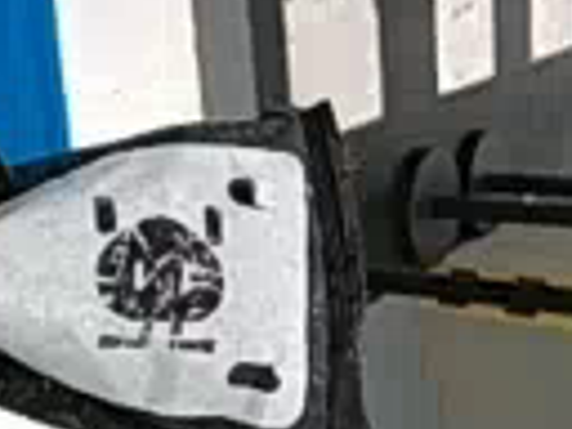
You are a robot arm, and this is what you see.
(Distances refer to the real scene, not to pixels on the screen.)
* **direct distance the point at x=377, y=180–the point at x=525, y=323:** 2 feet
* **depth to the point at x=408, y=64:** 8 feet
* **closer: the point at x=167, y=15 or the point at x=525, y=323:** the point at x=167, y=15
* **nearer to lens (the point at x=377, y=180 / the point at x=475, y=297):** the point at x=475, y=297
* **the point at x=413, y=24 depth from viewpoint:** 8 feet
